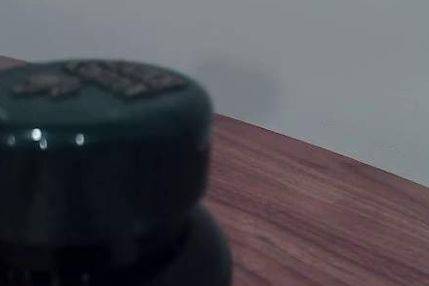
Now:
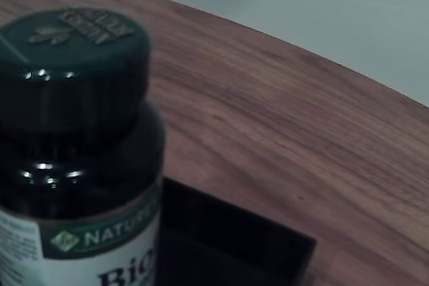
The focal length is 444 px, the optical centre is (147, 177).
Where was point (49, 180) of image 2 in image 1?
moved
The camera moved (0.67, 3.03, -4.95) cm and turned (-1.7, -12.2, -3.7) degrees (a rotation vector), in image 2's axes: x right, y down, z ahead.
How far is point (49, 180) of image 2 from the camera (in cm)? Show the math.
Same point in image 1: it moved, so can't triangulate
Estimated depth ≈ 12.1 cm
